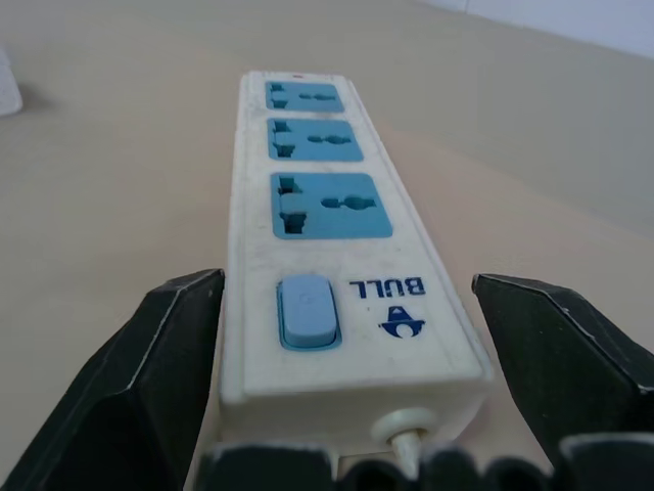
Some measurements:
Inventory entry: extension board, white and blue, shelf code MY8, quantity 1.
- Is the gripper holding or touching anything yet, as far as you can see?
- Nothing clearly; its jaws are open
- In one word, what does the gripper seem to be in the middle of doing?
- Grasping
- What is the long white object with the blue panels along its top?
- It is a power strip with several sockets.
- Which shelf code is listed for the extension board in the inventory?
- The shelf code listed is MY8.
- i need the depth for the small switch at x=305, y=312
Give it in cm. Answer in JSON.
- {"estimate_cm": 8.8}
